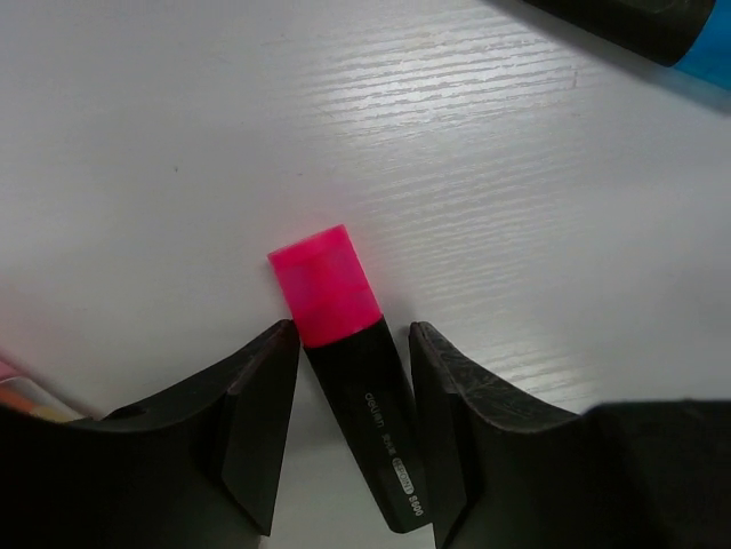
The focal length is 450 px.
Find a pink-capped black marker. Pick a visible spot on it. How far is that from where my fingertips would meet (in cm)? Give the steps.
Where the fingertips would meet: pixel (350, 329), depth ≈ 14.9 cm
Pink-capped black marker: pixel (328, 294), depth ≈ 13.9 cm
Forward = object depth - fingertip depth = 13.9 - 14.9 = -1.0 cm
Right of the fingertips ≈ -0.7 cm
Down from the fingertips ≈ -1.2 cm
Straight-line distance = √(forward² + right² + down²) = √((-1.0)² + (-0.7)² + (-1.2)²) = 1.7 cm
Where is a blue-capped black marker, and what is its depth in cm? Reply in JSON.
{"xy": [683, 34], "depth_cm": 13.3}
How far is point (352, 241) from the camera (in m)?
0.148
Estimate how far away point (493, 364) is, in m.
0.155
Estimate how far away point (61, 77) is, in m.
0.137
